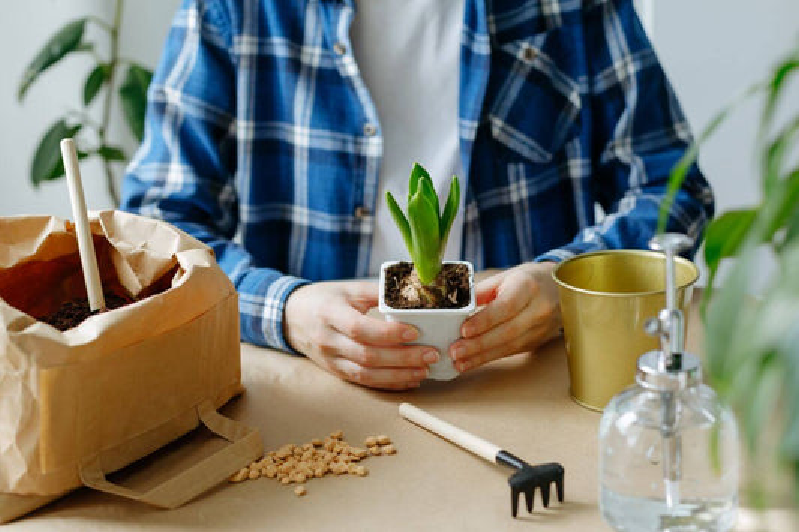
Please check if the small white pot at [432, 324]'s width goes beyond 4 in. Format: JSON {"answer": false}
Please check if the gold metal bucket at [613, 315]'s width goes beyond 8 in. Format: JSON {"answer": false}
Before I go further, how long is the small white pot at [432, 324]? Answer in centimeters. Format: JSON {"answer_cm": 10.8}
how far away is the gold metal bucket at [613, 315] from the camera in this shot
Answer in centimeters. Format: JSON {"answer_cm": 116.5}
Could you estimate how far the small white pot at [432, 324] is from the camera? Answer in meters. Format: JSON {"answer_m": 1.216}
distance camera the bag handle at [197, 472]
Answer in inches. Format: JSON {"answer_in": 44.4}
